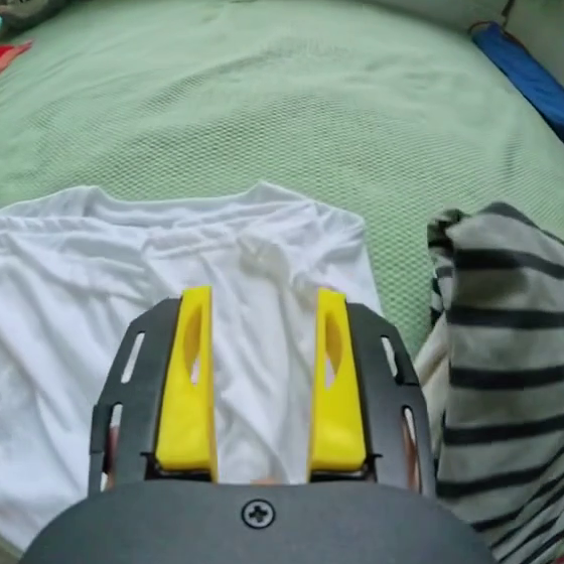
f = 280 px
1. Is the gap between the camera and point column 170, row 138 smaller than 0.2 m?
No.
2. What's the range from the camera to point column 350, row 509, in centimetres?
4.3
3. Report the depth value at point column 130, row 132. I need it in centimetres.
31.5
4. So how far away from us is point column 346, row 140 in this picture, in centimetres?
33.9
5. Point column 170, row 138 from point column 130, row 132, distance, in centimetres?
6.6
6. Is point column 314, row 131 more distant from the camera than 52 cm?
No.
